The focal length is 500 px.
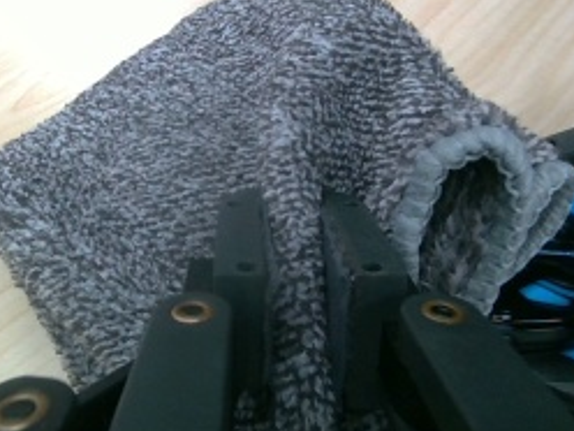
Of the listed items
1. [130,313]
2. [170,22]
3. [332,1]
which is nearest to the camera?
[130,313]

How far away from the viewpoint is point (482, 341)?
6.4 cm

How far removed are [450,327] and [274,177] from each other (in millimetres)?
41

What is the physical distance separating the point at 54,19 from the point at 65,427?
7.65 inches

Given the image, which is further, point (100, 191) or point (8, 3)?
point (8, 3)

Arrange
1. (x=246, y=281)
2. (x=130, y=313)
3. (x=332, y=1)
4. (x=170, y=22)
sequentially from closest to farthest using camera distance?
1. (x=246, y=281)
2. (x=130, y=313)
3. (x=332, y=1)
4. (x=170, y=22)

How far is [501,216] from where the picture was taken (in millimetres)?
94

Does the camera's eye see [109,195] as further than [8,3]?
No

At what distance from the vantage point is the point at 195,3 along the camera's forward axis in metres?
0.205

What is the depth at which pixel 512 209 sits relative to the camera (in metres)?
0.093

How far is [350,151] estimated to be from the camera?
98 mm

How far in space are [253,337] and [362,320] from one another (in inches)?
0.60

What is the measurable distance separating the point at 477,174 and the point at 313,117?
0.032 meters

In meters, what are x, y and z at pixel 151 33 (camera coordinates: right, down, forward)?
(-0.055, -0.074, 0.196)

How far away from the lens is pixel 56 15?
201 millimetres

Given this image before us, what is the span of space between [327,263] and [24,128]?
14.2 cm

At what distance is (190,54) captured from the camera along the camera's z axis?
12.7 centimetres

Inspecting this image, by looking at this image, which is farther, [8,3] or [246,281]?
[8,3]

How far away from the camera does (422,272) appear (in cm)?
10.2

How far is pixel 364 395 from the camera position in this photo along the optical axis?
0.249 feet

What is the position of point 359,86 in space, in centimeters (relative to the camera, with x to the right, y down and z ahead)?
(1.4, -2.6, 10.2)

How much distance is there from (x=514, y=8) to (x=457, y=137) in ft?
0.488

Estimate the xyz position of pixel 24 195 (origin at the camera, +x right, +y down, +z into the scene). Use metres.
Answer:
(-0.057, -0.004, 0.103)
